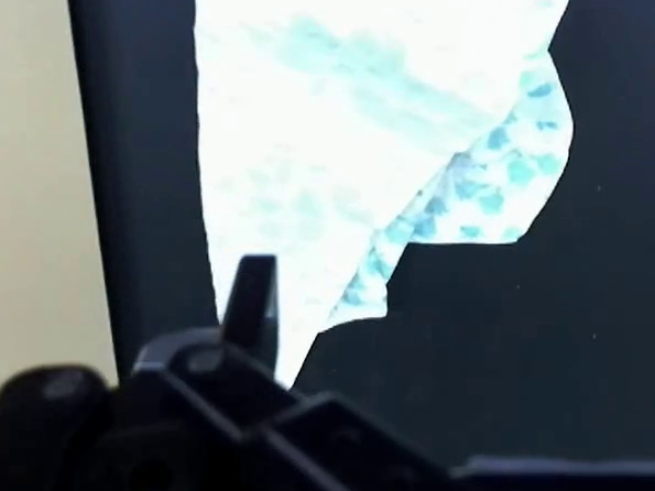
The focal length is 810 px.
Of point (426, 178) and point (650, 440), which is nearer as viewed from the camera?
point (426, 178)

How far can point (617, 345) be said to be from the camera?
0.466 m

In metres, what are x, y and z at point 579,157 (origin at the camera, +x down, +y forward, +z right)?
(-0.045, 0.410, 0.130)

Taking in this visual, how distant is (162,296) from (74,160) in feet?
0.310

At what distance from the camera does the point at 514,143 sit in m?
0.406

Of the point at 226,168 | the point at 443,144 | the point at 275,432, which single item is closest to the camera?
the point at 275,432

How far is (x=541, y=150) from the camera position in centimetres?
40.6

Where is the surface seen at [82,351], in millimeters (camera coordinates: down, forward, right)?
(63, 489, -146)

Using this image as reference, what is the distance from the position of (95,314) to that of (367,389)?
166 millimetres

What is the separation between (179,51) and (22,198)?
0.404 feet

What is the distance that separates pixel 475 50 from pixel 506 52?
0.046 feet

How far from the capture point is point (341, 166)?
1.312ft

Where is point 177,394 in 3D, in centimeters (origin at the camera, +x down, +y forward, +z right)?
(2.0, 11.1, -2.0)

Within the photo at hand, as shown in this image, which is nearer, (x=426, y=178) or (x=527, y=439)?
(x=426, y=178)

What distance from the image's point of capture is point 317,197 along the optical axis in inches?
16.25

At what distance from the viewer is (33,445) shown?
9.7 cm

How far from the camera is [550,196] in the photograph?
42.3 centimetres

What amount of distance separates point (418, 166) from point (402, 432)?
0.194 m

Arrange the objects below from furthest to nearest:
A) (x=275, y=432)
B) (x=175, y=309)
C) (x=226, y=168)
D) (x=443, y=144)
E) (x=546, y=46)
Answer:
1. (x=175, y=309)
2. (x=226, y=168)
3. (x=443, y=144)
4. (x=546, y=46)
5. (x=275, y=432)

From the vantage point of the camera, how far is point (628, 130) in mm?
401

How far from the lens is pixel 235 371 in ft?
0.372

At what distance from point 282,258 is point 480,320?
0.121 metres

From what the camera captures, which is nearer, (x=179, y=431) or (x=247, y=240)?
(x=179, y=431)
